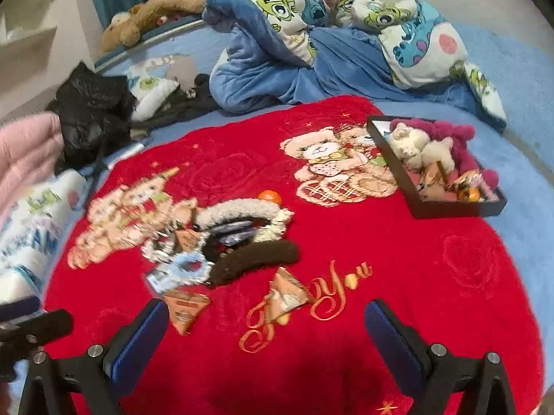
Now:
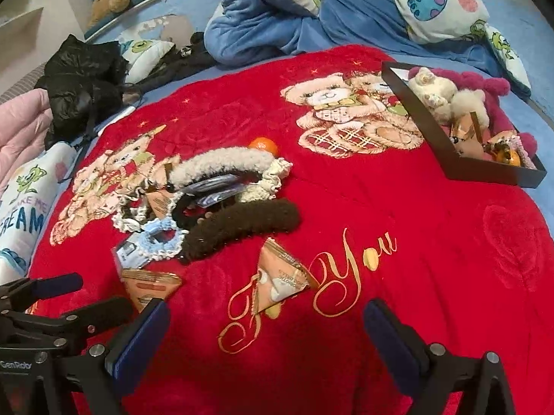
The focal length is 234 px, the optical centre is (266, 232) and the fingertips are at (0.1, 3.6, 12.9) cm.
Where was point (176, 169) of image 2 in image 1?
[201, 214]
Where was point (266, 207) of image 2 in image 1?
[275, 246]
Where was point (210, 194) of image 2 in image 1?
[229, 234]
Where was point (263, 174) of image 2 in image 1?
[272, 221]
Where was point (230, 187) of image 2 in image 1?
[245, 230]
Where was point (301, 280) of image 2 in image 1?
[303, 296]
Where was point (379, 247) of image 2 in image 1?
[358, 272]
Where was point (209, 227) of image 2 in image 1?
[232, 260]
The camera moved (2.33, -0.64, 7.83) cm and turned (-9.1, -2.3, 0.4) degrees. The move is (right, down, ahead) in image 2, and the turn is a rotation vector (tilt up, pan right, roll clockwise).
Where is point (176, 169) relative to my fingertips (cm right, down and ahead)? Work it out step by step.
In image 1: (201, 214)
Lens distortion: too large to triangulate
Depth by eye ~ 25.1 cm
Right of the camera ~ -10.5 cm
Down from the camera ~ -7.3 cm
From the fingertips = (right, down, depth) - fingertips = (-10.5, -7.3, 25.1) - (0.1, 3.6, 12.9) = (-10.6, -10.9, 12.2) cm
Between the fingers? no
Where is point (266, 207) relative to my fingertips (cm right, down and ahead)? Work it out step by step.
In image 1: (275, 246)
Lens distortion: small
With the camera's turn undone = (275, 246) rotated by (9.1, 2.3, -0.4) degrees = (284, 209)
Shift in x = 284 - 266 = 18 px
Pixels from centre = 284 - 266 = 18 px
Depth = (focal length * move right - pixels from centre * move ahead) / shift = (234 * 2.33 - 18 * 7.83) / 18 = (545.22 - 140.94) / 18 = 404.28 / 18 = 22.5 cm
Right of the camera = (x - centre x) * depth / focal length = (266 - 266) * 22.5 / 234 = 0.0 cm
Down from the camera = (y - centre y) * depth / focal length = (207 - 232) * 22.5 / 234 = -2.4 cm
From the fingertips = (right, down, depth) - fingertips = (0.0, -2.4, 22.5) - (0.1, 3.6, 12.9) = (-0.1, -6.0, 9.6) cm
Between the fingers? no
